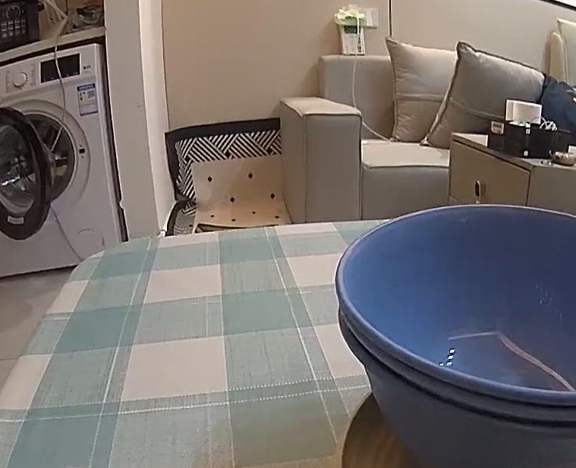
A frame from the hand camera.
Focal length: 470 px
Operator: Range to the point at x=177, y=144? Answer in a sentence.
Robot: The camera sees the point at x=177, y=144 at a depth of 2.10 metres.
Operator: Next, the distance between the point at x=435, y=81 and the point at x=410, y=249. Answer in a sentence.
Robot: The direct distance between the point at x=435, y=81 and the point at x=410, y=249 works out to 1.79 metres.
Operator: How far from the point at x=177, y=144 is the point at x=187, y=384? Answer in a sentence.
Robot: The segment joining the point at x=187, y=384 and the point at x=177, y=144 has a length of 1.92 metres.
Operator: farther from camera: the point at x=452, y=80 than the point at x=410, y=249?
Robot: yes
